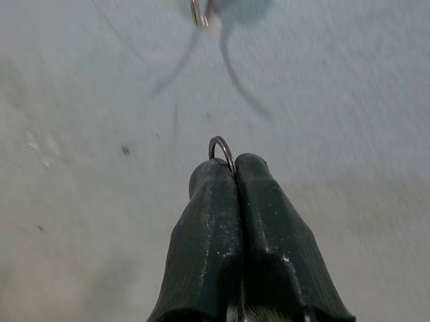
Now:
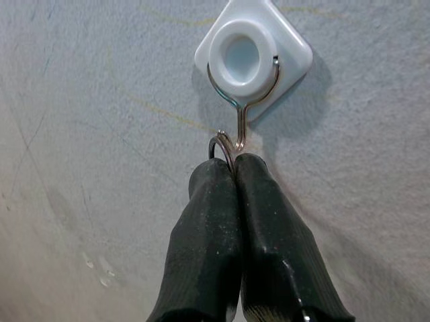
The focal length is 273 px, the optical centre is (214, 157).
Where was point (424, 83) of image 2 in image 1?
out of view
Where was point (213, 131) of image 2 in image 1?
[185, 10]
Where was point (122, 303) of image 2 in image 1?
[64, 181]
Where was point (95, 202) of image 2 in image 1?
[52, 75]
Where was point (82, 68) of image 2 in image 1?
out of view
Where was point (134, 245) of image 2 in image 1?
[89, 119]
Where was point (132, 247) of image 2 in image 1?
[85, 121]
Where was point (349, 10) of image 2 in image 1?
out of view
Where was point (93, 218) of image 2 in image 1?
[47, 93]
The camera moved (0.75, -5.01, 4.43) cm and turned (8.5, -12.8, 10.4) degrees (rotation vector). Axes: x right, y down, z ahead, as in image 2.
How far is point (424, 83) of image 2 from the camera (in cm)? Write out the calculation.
In image 1: out of view, so can't triangulate
Depth by eye ≈ 8.3 cm
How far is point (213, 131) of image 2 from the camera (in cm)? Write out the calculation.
In image 1: (185, 10)
Lens distortion: small
Corrected for the turn = (185, 10) rotated by (-8.5, 12.8, -10.4) degrees = (225, 61)
Disparity in y = 61 − 131 = -70 px
Pixels from centre = 61 − 157 = -96 px
Depth = (focal length × move down − pixels from centre × move ahead) / disparity = (273 × (-5.01) − (-96) × 4.43) / (-70) = (-1367.73 − (-425.28)) / (-70) = -942.45 / (-70) = 13.5 cm
